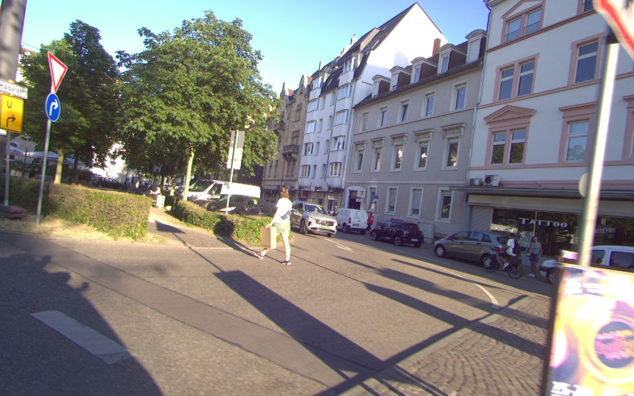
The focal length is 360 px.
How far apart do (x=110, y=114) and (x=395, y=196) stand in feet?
68.9

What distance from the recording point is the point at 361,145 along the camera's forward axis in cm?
3510

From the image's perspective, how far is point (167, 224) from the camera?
1236 cm

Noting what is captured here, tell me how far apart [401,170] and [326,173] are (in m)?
12.8

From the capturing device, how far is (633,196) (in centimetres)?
1401

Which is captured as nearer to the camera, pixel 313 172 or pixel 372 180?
pixel 372 180

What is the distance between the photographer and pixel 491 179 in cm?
2091

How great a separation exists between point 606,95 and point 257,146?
17736 millimetres

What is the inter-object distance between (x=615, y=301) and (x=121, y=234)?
48.6ft

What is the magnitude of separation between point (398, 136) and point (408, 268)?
1992 centimetres

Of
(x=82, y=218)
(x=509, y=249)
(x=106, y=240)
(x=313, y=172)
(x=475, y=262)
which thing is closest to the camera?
(x=106, y=240)

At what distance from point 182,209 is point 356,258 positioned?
729 centimetres

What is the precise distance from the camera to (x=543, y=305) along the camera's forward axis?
26.6 ft

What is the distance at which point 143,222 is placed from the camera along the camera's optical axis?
28.2 feet

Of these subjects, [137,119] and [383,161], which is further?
[383,161]

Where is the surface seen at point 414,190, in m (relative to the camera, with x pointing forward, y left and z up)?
(27.55, -7.58, 0.53)

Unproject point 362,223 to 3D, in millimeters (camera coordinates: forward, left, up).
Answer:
(26886, -3444, -1847)

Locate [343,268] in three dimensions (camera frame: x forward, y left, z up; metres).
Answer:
(9.29, -0.70, -1.75)

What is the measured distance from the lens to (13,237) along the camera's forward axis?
6.94 m

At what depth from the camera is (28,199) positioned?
970 cm

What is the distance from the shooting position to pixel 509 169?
2046cm

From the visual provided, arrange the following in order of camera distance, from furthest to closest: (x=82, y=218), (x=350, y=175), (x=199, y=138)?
(x=350, y=175) → (x=199, y=138) → (x=82, y=218)

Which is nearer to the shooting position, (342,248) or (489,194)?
(342,248)
